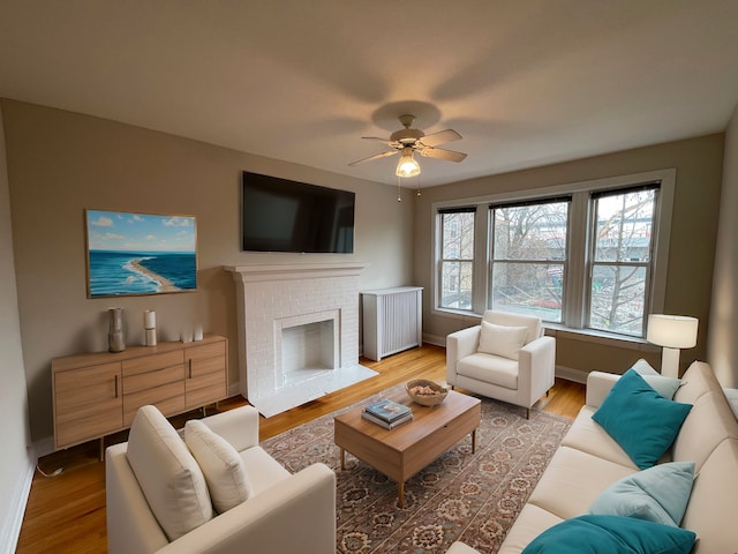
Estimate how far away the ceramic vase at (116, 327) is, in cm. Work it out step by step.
Opposite edges: (114, 307), (117, 352)
Real span ~ 35.0 cm
Span in pixels = sqrt((117 - 114)**2 + (352 - 307)**2) = 45 px
Focal length ~ 330 px
Depth = focal length * real span / span in pixels = 330 * 35.0 / 45 = 256.7 cm
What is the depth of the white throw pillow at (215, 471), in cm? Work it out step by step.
Opposite edges: (195, 420), (233, 508)
Real span ~ 35.6 cm
Span in pixels = sqrt((233 - 195)**2 + (508 - 420)**2) = 96 px
Depth = focal length * real span / span in pixels = 330 * 35.6 / 96 = 122.4 cm
